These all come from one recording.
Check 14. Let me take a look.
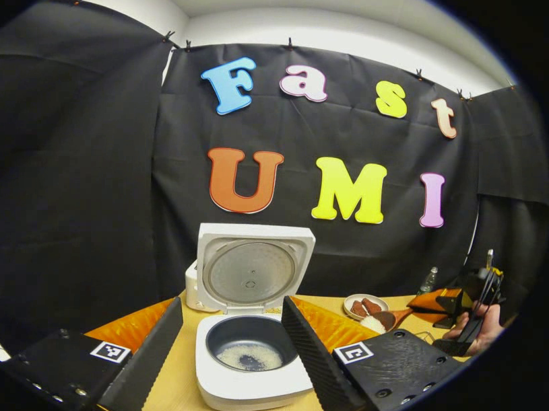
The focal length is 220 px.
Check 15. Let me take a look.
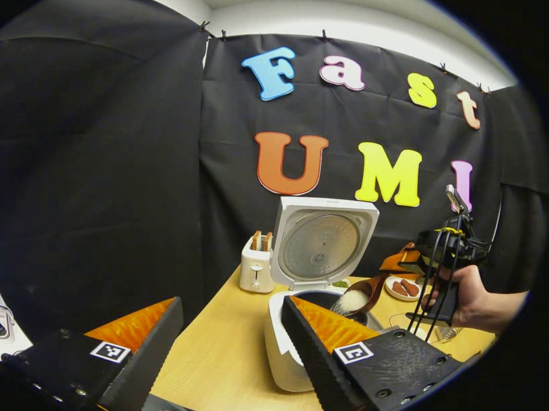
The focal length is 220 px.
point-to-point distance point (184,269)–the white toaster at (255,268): 44 centimetres
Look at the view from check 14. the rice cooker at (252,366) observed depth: 37 centimetres
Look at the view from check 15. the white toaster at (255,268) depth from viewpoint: 69 centimetres
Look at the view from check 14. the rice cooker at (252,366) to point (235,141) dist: 96 centimetres
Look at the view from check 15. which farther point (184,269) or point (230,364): point (184,269)
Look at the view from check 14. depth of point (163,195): 91 centimetres
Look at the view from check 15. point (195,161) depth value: 91 centimetres
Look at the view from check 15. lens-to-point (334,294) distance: 51 centimetres
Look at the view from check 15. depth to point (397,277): 86 centimetres
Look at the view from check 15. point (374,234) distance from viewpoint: 97 centimetres
